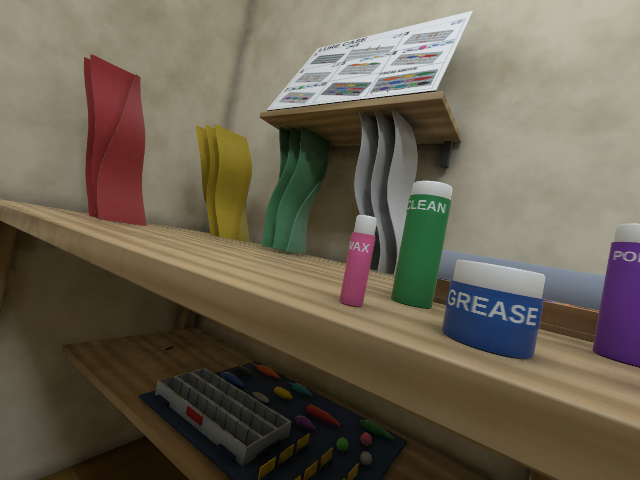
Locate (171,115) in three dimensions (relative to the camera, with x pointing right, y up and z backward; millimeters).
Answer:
(-485, 406, -1007)

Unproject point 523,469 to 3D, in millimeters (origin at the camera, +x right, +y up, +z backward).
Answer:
(382, -431, -580)

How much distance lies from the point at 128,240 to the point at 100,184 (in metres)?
0.400

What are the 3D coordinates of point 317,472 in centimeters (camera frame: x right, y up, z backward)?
(-0.4, -39.4, -52.3)

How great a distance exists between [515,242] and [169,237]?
2.169 ft

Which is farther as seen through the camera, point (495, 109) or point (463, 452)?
point (495, 109)

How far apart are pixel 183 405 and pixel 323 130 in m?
0.690

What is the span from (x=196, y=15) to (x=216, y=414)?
46.65 inches

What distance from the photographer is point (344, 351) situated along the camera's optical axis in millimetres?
151

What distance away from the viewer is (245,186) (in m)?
0.939

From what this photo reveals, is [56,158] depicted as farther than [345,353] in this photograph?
Yes

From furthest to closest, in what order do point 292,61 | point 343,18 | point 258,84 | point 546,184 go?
point 258,84, point 292,61, point 343,18, point 546,184

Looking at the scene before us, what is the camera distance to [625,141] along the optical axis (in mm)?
556

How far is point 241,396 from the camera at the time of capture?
0.675 metres

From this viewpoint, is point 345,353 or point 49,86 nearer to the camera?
point 345,353

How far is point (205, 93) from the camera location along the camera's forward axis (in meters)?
1.093

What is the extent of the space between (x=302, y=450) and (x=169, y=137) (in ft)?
3.171

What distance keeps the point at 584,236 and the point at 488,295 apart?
589mm

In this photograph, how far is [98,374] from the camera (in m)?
0.704

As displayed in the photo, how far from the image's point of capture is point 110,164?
66.0 centimetres

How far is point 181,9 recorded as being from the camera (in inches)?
38.72

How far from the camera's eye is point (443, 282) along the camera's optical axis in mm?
311

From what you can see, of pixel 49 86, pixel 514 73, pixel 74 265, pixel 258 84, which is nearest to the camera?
pixel 514 73
